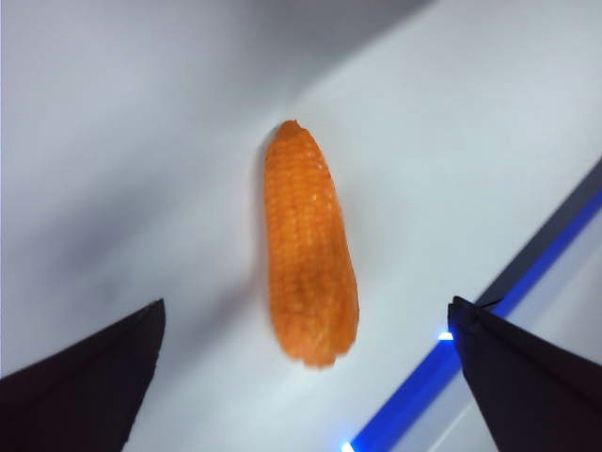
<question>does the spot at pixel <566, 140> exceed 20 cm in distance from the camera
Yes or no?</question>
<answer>yes</answer>
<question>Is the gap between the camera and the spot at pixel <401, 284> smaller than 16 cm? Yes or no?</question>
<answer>no</answer>
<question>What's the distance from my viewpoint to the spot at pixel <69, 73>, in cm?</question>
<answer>25.8 cm</answer>
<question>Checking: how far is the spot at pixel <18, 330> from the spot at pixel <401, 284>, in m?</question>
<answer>0.220 m</answer>
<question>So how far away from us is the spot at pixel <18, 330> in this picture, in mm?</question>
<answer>229 mm</answer>
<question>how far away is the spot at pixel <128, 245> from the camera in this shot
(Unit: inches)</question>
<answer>9.7 in</answer>
